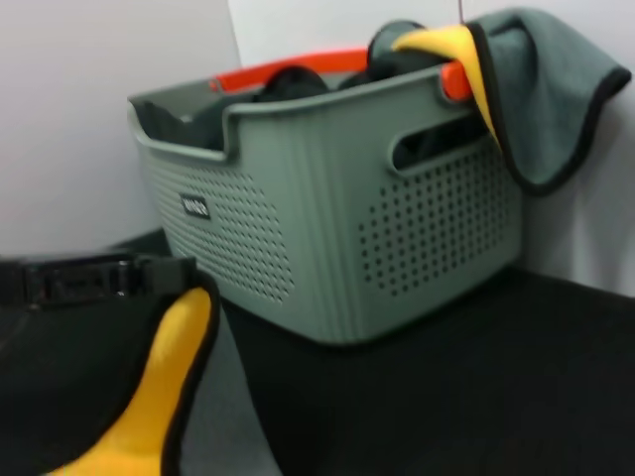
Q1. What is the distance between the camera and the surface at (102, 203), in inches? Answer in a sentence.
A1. The distance between the lens and the surface at (102, 203) is 30.0 inches.

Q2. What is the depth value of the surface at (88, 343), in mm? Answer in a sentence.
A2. In this image, the depth of the surface at (88, 343) is roughly 531 millimeters.

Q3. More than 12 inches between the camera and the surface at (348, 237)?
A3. yep

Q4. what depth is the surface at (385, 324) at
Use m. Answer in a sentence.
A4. Along the camera's viewing axis, the surface at (385, 324) is 0.447 meters out.

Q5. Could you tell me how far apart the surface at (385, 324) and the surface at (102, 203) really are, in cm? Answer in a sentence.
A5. From the surface at (385, 324) to the surface at (102, 203) it is 46.4 centimeters.

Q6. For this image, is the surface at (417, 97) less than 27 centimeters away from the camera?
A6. nope

